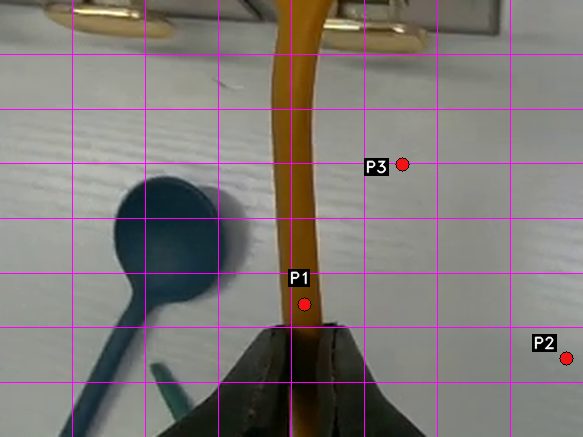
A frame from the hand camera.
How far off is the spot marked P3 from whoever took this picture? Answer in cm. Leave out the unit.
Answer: 25.8
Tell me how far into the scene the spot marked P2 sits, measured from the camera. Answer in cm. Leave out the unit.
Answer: 24.1
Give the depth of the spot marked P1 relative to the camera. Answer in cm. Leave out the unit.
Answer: 14.1
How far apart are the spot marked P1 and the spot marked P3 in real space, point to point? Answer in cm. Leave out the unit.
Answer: 12.6
